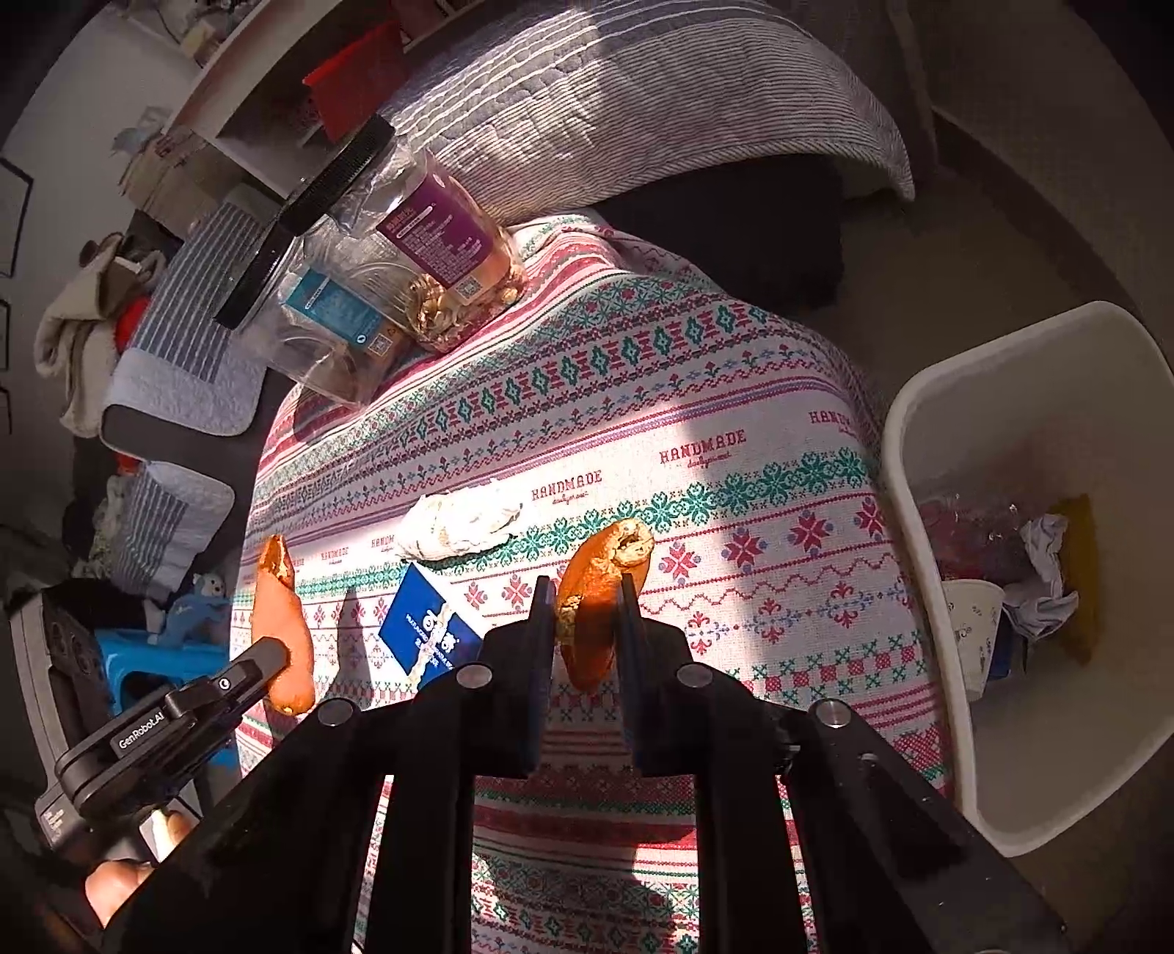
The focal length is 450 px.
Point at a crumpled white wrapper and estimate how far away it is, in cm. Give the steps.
Location: (459, 523)
Edges: (452, 492), (463, 555)
Size in the image = √((463 − 452)² + (555 − 492)²) = 64 px
Actual size ≈ 3.4 cm
Depth = focal length × actual size ÷ size in the image = 450 × 3.4 ÷ 64 = 23.9 cm
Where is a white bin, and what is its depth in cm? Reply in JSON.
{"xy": [947, 412], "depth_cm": 16.2}
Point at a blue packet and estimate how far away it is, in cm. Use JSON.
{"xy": [430, 635], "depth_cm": 22.1}
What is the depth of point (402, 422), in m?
0.312
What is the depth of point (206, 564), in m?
1.006
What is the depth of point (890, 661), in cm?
13.4
